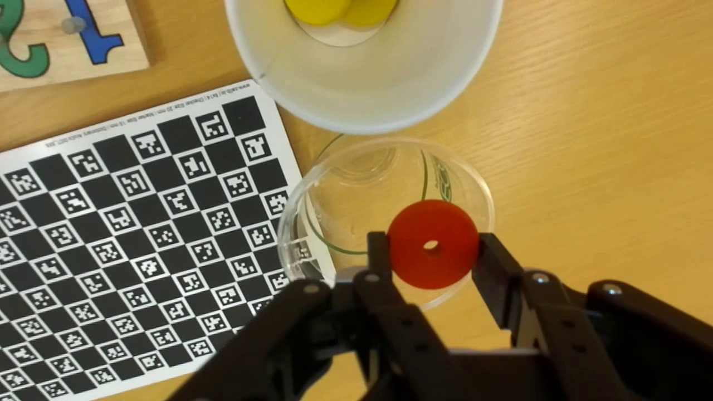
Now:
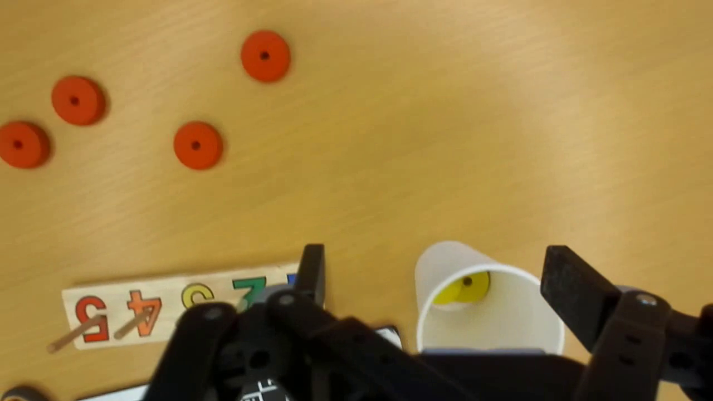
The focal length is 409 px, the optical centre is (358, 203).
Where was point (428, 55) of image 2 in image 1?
out of view
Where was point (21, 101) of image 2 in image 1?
out of view
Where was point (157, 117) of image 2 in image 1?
out of view
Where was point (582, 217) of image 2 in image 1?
out of view
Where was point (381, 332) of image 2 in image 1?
[242, 87]
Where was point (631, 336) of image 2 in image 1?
on the gripper
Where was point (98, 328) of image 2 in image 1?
out of view
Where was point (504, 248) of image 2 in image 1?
out of view
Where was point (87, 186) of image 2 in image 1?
out of view
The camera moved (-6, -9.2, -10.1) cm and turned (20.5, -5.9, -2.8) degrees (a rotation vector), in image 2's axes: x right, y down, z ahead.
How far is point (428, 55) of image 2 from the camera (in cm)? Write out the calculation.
In image 1: out of view, so can't triangulate
Depth by eye ≈ 31.9 cm
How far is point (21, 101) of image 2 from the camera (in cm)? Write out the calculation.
In image 1: out of view, so can't triangulate
Depth by eye ≈ 32.4 cm
